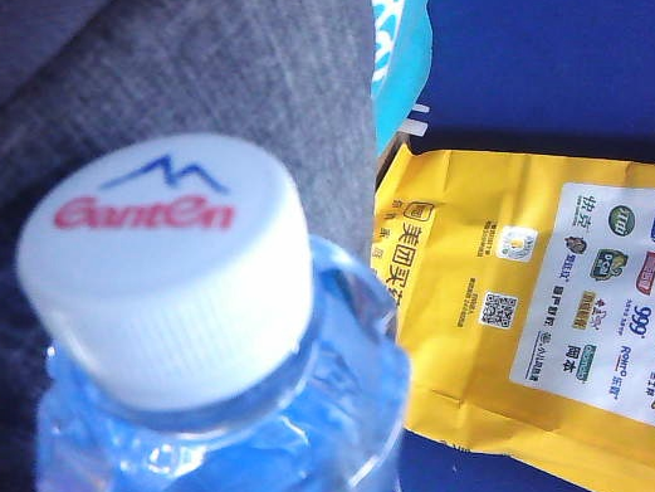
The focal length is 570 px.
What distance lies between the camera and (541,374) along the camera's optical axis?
0.976 ft

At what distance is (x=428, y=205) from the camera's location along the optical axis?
354 millimetres

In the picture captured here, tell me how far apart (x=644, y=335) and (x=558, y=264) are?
0.05 metres

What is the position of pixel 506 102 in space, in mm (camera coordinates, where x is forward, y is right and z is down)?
(322, 99, -79)

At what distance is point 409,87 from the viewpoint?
304 mm

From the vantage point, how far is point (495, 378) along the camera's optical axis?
30.9 centimetres

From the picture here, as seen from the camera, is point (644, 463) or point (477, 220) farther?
point (477, 220)

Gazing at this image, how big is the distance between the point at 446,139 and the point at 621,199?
0.11 m

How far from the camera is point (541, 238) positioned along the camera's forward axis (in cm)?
32.0

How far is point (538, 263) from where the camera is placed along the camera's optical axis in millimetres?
316

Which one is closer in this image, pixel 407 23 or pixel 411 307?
pixel 407 23

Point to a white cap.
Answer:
(170, 259)

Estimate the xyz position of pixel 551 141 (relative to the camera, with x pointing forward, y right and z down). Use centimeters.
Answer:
(32.9, 12.6, -5.9)

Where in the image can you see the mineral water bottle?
[215,448]

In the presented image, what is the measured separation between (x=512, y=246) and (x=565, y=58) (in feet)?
0.33

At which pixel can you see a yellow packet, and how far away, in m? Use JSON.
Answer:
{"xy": [553, 321], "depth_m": 0.302}

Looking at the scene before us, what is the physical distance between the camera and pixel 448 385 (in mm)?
323

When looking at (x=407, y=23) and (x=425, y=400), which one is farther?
(x=425, y=400)

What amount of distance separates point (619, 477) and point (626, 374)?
5.5 centimetres

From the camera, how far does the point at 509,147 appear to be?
347mm
